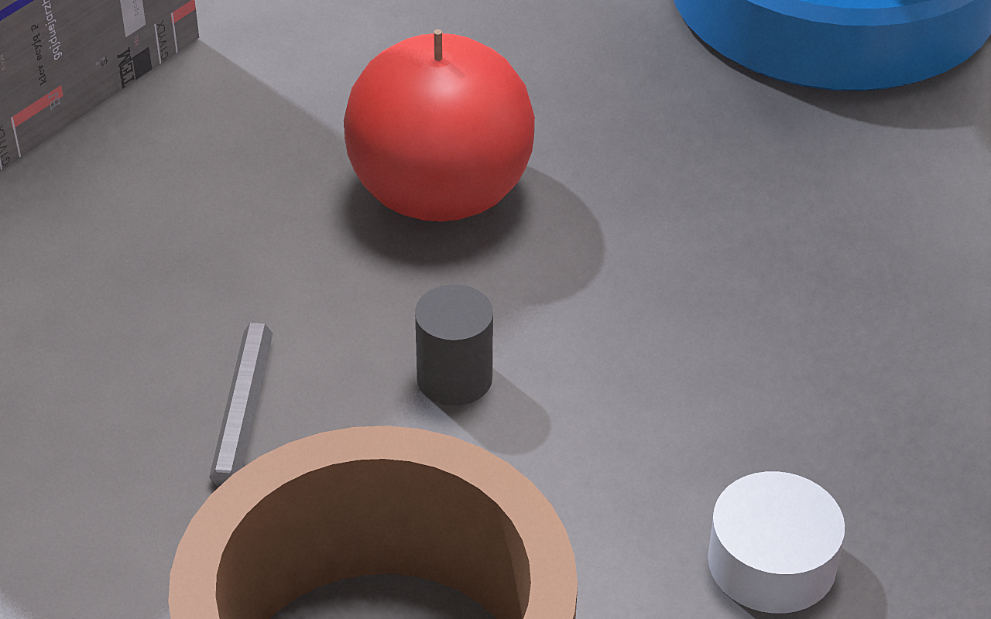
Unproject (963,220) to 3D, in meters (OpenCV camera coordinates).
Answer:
(0.150, -0.029, 0.657)

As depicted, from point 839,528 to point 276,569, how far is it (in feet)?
0.490

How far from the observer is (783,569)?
1.760 ft

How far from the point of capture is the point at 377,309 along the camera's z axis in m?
0.627

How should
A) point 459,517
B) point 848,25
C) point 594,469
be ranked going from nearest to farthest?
point 459,517, point 594,469, point 848,25

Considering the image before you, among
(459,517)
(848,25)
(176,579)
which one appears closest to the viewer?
(176,579)

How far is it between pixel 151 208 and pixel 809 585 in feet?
0.817

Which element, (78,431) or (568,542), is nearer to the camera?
(568,542)

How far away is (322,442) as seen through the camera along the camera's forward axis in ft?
1.725

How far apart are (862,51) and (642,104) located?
0.246 ft

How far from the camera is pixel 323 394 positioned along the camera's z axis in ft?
1.976

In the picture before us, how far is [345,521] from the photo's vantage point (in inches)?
21.18

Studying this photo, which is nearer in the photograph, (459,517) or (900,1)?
(459,517)

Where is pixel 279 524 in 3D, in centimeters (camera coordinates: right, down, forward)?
(-5.5, 5.5, 52.5)

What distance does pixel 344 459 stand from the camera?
20.54 inches

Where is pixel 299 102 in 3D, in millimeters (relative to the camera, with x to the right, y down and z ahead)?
(-67, -70, 696)

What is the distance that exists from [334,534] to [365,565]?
1.7 centimetres

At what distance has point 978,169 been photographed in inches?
26.55

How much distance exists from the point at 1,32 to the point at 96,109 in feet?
0.195

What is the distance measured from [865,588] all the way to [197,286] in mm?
223

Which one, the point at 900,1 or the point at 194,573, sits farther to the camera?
the point at 900,1

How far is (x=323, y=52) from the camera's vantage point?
0.715 metres

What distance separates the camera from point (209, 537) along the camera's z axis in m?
0.504
